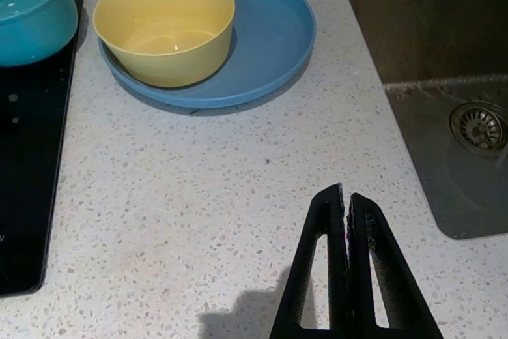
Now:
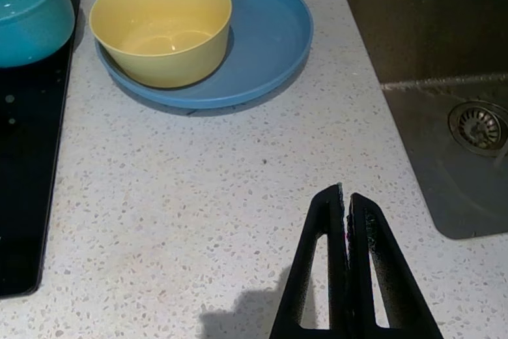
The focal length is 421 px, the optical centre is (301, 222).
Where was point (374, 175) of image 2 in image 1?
[376, 175]
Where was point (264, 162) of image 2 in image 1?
[266, 161]
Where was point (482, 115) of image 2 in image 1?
[484, 115]
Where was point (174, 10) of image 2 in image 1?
[177, 9]
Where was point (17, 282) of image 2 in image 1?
[20, 280]
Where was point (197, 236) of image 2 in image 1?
[200, 235]
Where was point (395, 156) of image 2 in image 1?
[397, 156]
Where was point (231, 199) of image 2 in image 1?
[234, 198]
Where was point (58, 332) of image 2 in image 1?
[61, 330]
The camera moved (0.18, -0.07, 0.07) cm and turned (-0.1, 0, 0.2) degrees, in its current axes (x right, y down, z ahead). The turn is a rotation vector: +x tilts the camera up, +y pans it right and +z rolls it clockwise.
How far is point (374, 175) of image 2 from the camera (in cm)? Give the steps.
Match in image 1: (376, 175)
Lens distortion: small
Without the rotation = (376, 175) rotated by (0.1, 0, -0.2) degrees = (376, 174)
Parallax in x = 376 - 374 = 2 px, too small to triangulate
Estimated depth: about 33.8 cm
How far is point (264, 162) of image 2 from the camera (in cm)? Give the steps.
Match in image 1: (266, 161)
Lens distortion: small
Without the rotation = (266, 161) rotated by (0.1, 0, -0.2) degrees = (266, 160)
Parallax in x = 266 - 264 = 2 px, too small to triangulate
Estimated depth: about 33.9 cm
